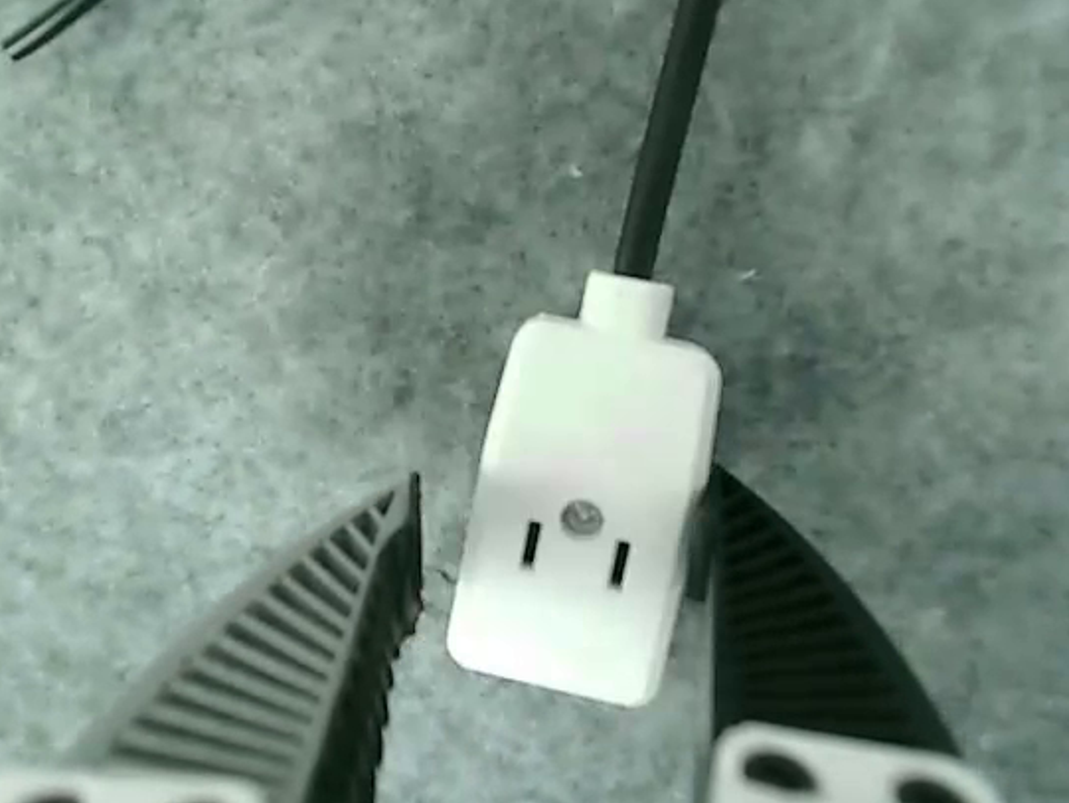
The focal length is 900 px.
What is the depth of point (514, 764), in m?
0.13
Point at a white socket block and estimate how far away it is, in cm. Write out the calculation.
Pixel: (605, 408)
Edges: (544, 688), (637, 279)
Apparent span = sqrt((637 - 544)^2 + (688 - 279)^2) = 419 px
Real span: about 5.0 cm
Depth = focal length * real span / apparent span = 900 * 5.0 / 419 = 10.7 cm
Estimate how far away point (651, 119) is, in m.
0.10
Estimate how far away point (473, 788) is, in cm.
13.1
